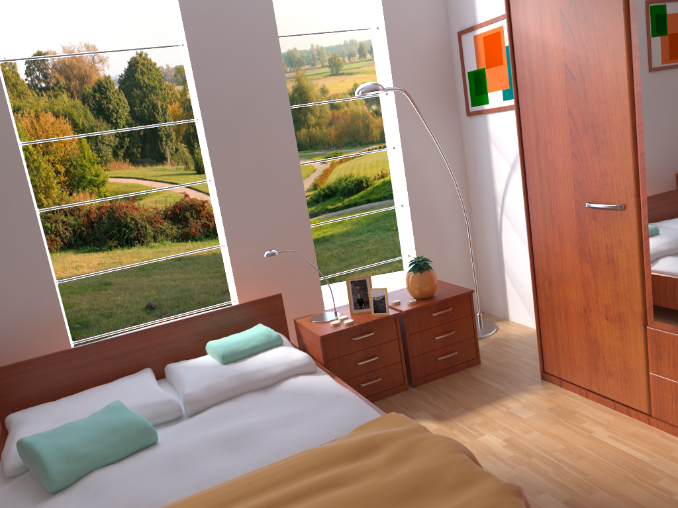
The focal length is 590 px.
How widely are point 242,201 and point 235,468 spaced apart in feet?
5.51

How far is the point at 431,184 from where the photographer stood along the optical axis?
3.79 metres

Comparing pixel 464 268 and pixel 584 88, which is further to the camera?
pixel 464 268

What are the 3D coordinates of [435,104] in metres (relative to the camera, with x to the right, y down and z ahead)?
(0.62, -0.95, 3.73)

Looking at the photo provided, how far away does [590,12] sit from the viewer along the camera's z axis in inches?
86.8

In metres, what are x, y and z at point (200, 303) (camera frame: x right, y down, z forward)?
(-1.27, 0.46, 5.36)

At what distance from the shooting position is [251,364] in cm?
269

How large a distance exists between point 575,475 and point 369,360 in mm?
1093

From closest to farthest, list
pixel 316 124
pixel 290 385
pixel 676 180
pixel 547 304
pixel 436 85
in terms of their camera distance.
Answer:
1. pixel 676 180
2. pixel 290 385
3. pixel 547 304
4. pixel 436 85
5. pixel 316 124

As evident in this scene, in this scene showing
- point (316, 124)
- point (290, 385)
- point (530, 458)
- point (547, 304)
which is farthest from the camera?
point (316, 124)

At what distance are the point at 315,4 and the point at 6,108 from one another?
3.17 m

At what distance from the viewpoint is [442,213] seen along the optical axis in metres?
3.85

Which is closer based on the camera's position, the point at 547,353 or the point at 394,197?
the point at 547,353

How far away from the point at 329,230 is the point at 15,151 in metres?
3.13

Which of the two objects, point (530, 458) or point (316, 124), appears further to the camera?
point (316, 124)

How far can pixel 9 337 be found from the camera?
2.90 m

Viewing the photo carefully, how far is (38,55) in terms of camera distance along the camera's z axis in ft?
15.1

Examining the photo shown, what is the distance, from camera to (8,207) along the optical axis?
2828 millimetres

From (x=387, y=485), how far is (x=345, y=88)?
14.0 ft

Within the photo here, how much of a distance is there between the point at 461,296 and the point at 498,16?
1.58 metres

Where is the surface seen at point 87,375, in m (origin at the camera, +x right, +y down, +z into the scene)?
(-1.21, 0.59, 2.83)

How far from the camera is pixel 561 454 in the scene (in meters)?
2.29

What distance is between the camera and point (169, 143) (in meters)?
5.09
